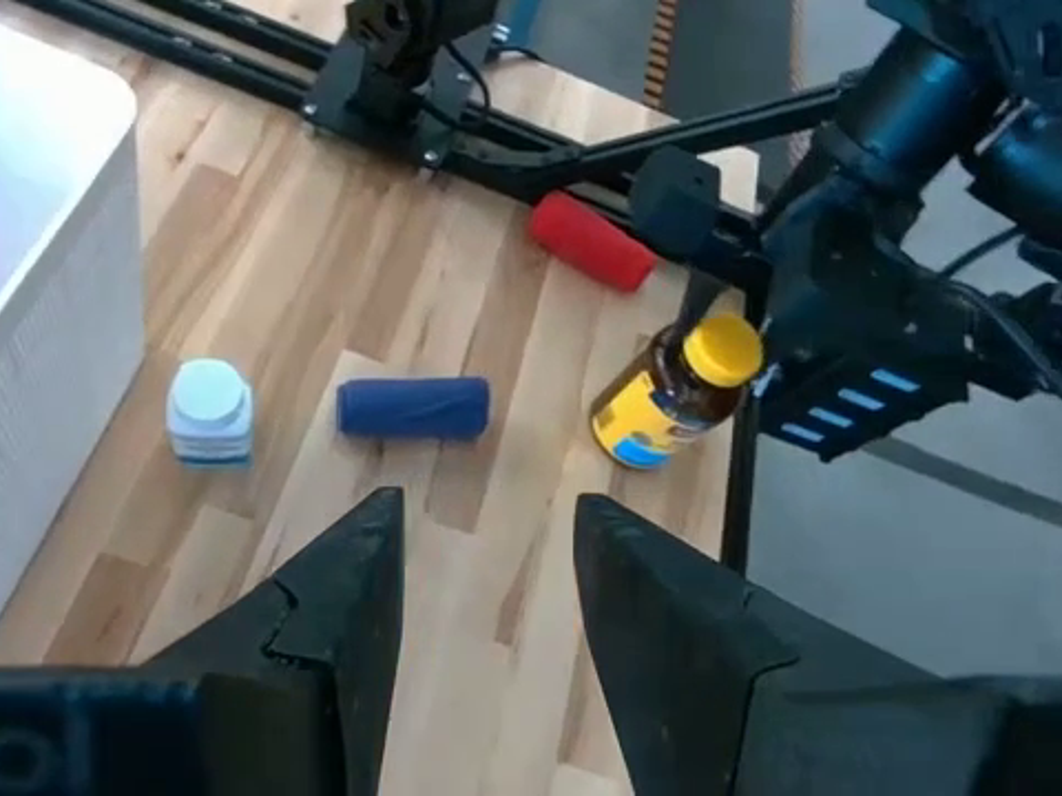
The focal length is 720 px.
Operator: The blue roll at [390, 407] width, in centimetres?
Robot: 3.8 cm
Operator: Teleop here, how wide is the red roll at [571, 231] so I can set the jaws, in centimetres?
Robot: 4.5 cm
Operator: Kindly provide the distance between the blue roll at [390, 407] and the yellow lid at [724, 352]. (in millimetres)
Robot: 217 mm
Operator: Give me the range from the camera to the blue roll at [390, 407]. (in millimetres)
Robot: 486 mm
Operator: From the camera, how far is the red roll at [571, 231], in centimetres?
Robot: 59.6 cm
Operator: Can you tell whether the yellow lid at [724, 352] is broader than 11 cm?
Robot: no
